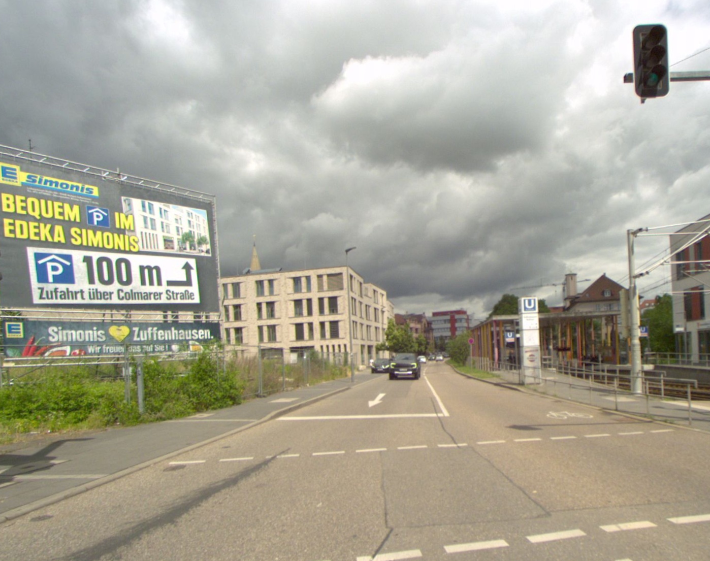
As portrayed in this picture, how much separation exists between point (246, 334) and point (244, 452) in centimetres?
6457

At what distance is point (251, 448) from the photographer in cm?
876

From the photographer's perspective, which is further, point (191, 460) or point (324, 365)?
point (324, 365)

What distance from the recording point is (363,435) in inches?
381

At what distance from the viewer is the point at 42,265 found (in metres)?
14.8

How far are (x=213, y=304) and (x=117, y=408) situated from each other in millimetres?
6194

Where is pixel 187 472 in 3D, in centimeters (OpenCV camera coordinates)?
(-250, 294, 716)

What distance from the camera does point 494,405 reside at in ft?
46.0

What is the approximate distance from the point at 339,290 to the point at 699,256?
43.7 metres

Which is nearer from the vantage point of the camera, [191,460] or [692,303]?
[191,460]

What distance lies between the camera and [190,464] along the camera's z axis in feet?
25.3

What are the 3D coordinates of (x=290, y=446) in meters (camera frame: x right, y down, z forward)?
(-1.20, 3.20, 8.83)

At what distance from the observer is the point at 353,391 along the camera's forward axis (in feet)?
72.5

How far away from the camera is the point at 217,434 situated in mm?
10358

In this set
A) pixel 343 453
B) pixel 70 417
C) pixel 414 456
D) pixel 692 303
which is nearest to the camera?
pixel 414 456

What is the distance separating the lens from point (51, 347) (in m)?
14.5

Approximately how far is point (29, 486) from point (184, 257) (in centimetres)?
1122

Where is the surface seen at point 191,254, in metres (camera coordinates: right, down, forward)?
(-5.47, -0.75, 17.61)

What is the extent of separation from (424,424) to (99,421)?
7601 millimetres

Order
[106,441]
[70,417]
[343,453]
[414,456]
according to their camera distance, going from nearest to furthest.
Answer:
[414,456] → [343,453] → [106,441] → [70,417]

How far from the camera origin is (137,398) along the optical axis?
12117mm

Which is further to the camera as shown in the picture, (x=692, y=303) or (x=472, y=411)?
(x=692, y=303)

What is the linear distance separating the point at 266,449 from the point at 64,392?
6.34 meters
